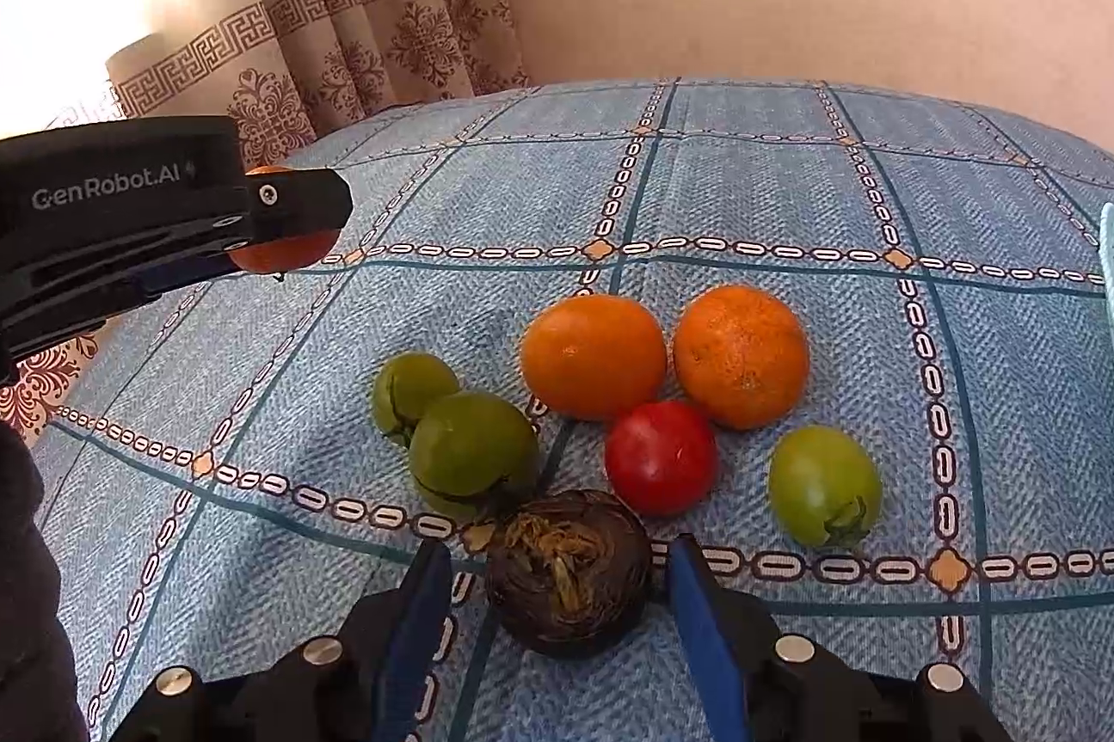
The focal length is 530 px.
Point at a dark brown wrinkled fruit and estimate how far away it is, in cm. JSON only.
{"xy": [570, 573], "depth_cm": 10.9}
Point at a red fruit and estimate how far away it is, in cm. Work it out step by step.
Location: (661, 458)
Endpoints: (611, 486), (713, 431)
Apparent size = √((713 - 611)² + (486 - 431)²) = 116 px
Actual size ≈ 2.9 cm
Distance from the camera = focal length × actual size / apparent size = 530 × 2.9 / 116 = 13.2 cm
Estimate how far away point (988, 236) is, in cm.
17.6
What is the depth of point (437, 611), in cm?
10.5
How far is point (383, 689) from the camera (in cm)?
7.1
